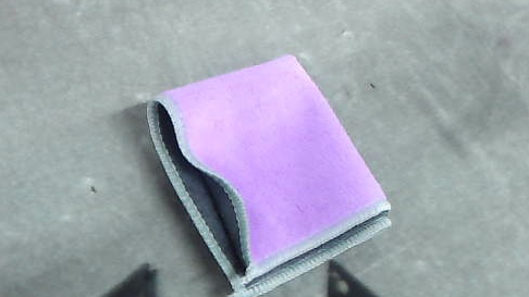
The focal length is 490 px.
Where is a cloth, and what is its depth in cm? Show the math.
Location: (274, 185)
Edges: (218, 76), (317, 263)
Size in the image = √((317 − 218)² + (263 − 76)²) = 212 px
Actual size ≈ 13.2 cm
Depth = focal length × actual size ÷ size in the image = 490 × 13.2 ÷ 212 = 30.5 cm
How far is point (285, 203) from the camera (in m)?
0.299
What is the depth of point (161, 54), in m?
0.334
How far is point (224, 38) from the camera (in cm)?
35.5
